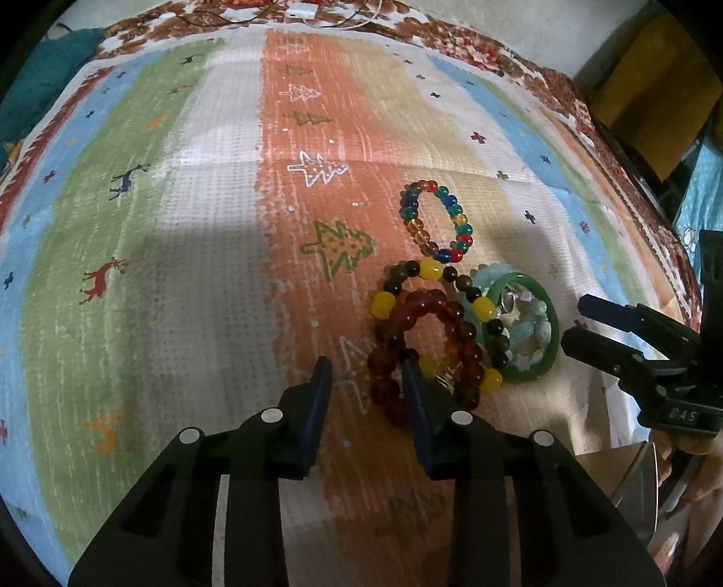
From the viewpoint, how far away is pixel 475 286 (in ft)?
0.55

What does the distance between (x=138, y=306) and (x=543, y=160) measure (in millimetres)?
478

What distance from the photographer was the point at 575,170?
14.62 inches

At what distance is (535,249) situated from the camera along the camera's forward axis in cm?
21.2

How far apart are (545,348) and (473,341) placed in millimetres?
72

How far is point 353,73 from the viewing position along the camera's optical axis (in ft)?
0.87

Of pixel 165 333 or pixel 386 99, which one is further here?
pixel 386 99

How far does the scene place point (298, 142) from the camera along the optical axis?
18.1 centimetres

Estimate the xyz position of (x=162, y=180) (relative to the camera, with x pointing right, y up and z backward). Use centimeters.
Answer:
(-13.7, 7.9, -13.7)

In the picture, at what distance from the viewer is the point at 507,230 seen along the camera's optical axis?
20.8 centimetres

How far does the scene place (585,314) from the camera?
6.85 inches

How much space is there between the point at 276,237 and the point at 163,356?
8.7cm

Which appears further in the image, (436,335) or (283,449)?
(436,335)

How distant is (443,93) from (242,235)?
0.36 metres

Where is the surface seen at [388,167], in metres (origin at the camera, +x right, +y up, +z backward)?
(0.017, 0.101, -0.196)

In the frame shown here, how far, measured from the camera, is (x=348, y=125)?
209 mm

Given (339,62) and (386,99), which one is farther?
(339,62)
